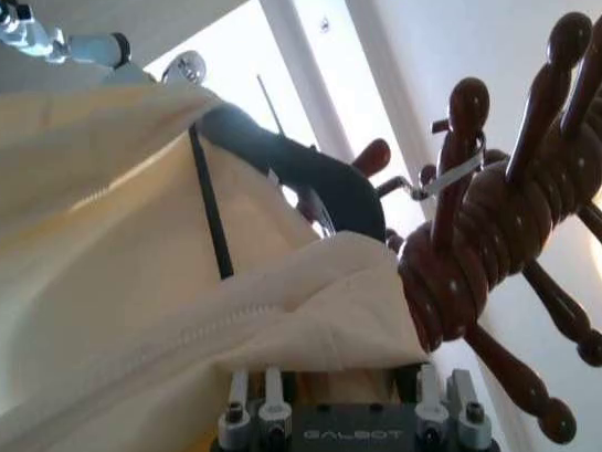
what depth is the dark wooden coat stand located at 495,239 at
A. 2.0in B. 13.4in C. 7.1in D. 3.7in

B

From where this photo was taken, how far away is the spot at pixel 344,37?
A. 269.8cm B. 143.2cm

A

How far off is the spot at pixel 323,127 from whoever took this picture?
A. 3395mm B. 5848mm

A

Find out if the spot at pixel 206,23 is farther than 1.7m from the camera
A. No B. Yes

B

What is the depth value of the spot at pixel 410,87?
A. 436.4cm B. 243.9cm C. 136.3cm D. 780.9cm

B

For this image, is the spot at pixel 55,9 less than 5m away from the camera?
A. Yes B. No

A

